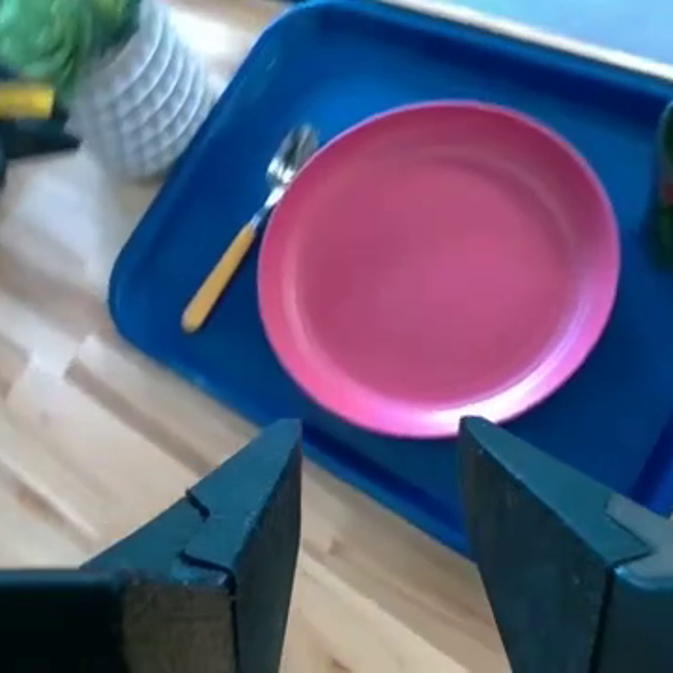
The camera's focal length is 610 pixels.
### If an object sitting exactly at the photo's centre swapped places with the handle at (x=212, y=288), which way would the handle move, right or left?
Right.

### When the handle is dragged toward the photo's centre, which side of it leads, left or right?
Right.

